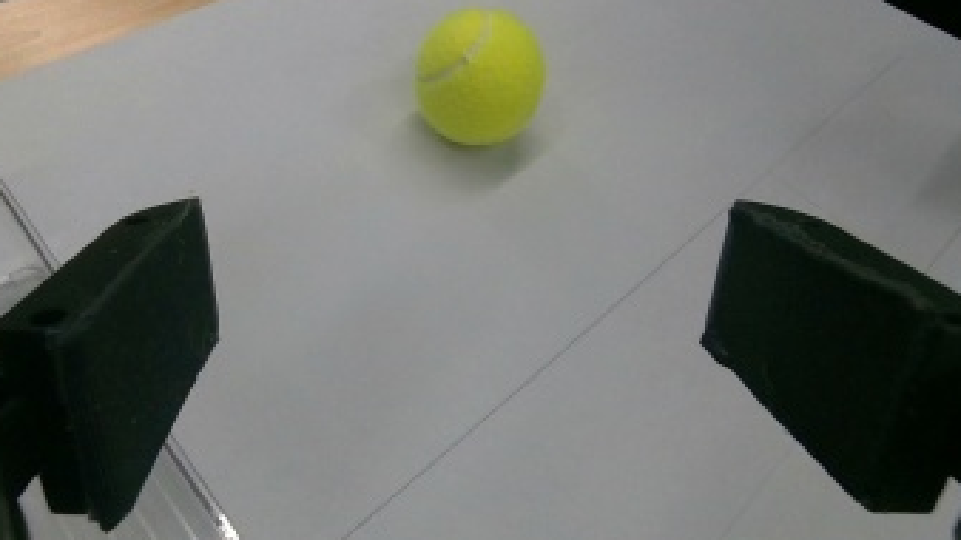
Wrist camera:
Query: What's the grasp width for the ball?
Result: Approximately 62 mm.
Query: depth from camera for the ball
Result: The camera is 283 mm from the ball.
